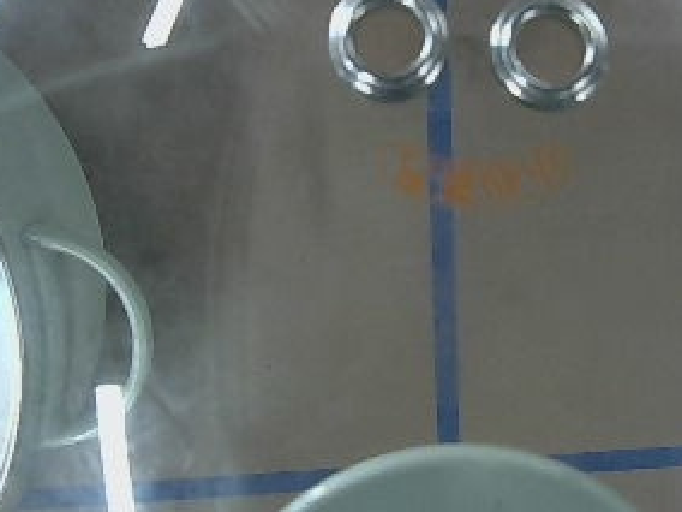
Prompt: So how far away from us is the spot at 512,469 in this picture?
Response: Estimated at 14.2 cm.

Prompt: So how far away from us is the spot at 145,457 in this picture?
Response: Estimated at 20.5 cm.

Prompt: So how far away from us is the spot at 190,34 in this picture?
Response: Estimated at 18.8 cm.

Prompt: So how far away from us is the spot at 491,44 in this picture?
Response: Estimated at 23.3 cm.

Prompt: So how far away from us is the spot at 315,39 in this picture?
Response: Estimated at 20.6 cm.

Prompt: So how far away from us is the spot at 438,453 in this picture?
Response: Estimated at 14.4 cm.

